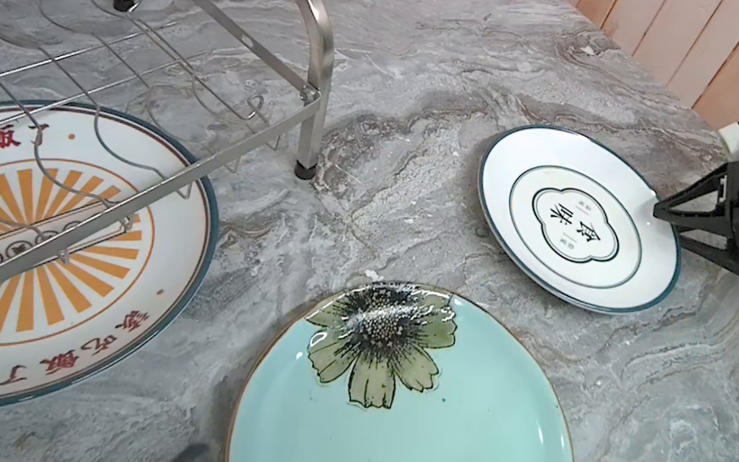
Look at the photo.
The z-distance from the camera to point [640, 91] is 25.2 in.
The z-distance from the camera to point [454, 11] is 25.8 in.
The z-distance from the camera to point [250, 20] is 22.1 in.
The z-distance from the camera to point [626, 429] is 15.4 in.
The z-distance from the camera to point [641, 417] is 15.6 in.
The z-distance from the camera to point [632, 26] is 29.9 in.
